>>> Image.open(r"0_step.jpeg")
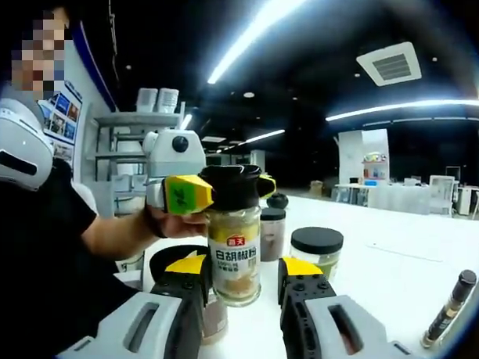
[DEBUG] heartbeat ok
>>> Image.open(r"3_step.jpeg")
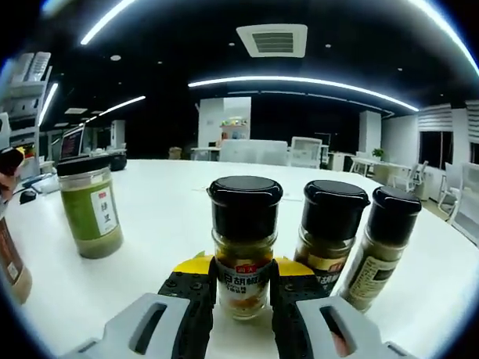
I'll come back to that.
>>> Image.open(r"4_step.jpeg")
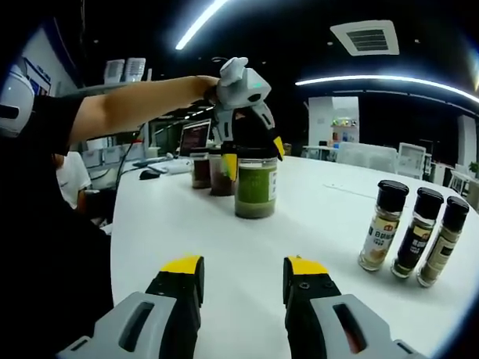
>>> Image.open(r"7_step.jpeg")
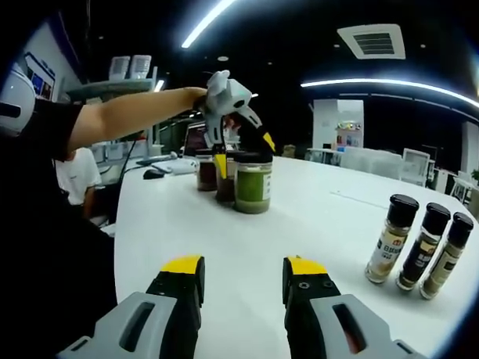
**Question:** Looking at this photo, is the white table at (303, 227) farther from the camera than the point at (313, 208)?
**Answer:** Nope

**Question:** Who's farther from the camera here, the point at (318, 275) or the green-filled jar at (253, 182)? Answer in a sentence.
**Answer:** Of the point at (318, 275) and the green-filled jar at (253, 182), the more distant from the viewpoint is the green-filled jar at (253, 182).

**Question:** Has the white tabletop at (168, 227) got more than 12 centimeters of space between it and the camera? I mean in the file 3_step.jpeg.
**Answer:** Yep

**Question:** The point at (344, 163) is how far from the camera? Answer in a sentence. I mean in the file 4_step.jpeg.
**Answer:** The point at (344, 163) has a depth from the camera of 99.0 centimeters.

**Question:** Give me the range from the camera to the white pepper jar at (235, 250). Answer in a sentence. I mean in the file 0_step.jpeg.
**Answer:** Measured from the camera, the white pepper jar at (235, 250) is 10.5 centimeters away.

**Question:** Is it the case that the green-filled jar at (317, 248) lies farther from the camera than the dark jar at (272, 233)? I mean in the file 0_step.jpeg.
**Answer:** Nope

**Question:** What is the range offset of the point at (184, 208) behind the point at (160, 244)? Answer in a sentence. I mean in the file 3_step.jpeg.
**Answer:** The camera's distance to the point at (184, 208) is greater than its distance to the point at (160, 244) by 12.7 centimeters.

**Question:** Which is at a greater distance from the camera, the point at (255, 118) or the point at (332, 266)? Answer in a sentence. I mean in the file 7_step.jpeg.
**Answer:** Of the two, the point at (255, 118) and the point at (332, 266), the farther is the point at (255, 118).

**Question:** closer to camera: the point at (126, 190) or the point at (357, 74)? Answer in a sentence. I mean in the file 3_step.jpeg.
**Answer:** Comparing the point at (126, 190) and the point at (357, 74), the smaller distance from the camera belongs to the point at (126, 190).

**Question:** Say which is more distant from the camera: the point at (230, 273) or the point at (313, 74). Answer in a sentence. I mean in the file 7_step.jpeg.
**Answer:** In terms of distance to the camera, between the point at (230, 273) and the point at (313, 74) the larger belongs to the point at (313, 74).

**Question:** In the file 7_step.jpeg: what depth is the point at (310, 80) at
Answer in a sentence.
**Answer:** The point at (310, 80) has a depth from the camera of 331.9 centimeters.

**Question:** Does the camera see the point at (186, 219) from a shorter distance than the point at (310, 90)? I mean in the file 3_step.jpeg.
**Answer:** Yep

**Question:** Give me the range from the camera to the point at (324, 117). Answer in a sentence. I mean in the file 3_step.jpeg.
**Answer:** The point at (324, 117) appears at a camera distance of 440.0 centimeters.

